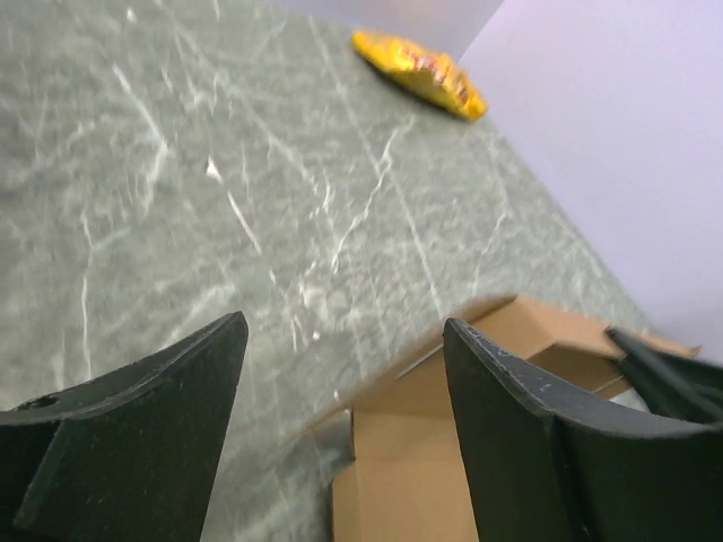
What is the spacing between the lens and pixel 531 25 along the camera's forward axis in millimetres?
774

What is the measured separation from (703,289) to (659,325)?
0.082 m

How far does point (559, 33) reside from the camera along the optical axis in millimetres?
744

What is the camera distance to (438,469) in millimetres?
286

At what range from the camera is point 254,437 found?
0.261 meters

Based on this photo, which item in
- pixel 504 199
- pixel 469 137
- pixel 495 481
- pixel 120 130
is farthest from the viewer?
pixel 469 137

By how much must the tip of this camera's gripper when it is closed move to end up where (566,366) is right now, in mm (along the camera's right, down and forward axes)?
(105, 27, 61)

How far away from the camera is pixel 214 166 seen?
1.201 ft

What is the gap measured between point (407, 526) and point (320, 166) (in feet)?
1.069

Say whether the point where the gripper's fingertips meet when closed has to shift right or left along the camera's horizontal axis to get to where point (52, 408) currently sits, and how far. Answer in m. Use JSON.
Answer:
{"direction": "left", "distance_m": 0.045}

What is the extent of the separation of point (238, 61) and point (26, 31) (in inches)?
7.43

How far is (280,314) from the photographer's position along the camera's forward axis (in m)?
0.320

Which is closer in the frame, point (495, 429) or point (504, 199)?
point (495, 429)

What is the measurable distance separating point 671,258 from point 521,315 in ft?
2.151

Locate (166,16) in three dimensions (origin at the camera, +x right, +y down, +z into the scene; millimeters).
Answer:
(-197, -263, 446)

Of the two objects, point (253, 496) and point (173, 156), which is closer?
point (253, 496)

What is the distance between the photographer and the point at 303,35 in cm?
58.9

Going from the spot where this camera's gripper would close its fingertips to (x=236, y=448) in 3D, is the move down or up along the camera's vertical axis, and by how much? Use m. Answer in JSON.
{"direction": "down", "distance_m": 0.082}

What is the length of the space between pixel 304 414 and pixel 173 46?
0.372 metres

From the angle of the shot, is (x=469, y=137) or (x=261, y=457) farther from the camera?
(x=469, y=137)

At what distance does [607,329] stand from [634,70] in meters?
0.646

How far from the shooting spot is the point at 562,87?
759 mm

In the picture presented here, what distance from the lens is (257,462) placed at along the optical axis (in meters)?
0.254

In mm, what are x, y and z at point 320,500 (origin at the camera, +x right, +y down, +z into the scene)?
(-24, 135, 261)

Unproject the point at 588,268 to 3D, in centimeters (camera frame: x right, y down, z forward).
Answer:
(34.9, -0.9, 67.3)

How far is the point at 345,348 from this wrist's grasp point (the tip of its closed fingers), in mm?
189

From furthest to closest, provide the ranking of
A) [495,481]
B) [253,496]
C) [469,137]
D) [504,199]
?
[469,137] → [504,199] → [253,496] → [495,481]
